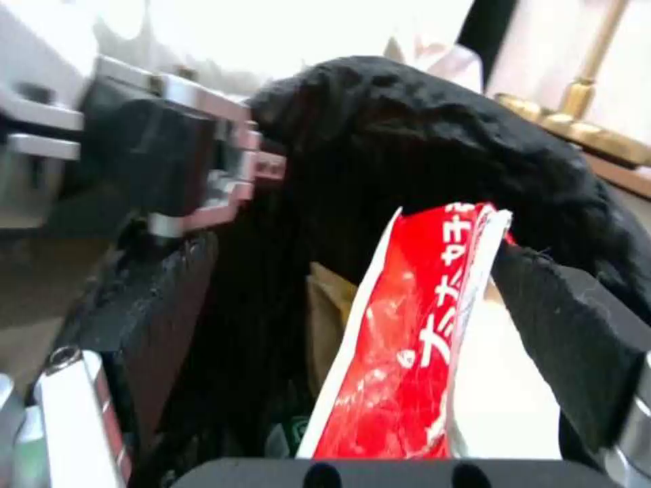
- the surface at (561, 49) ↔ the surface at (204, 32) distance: 0.80 m.
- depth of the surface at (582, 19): 0.73 m.
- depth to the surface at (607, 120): 0.71 m.
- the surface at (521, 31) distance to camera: 0.82 m.
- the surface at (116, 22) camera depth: 0.33 m.
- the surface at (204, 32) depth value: 0.38 m.
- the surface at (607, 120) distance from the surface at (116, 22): 0.90 m.
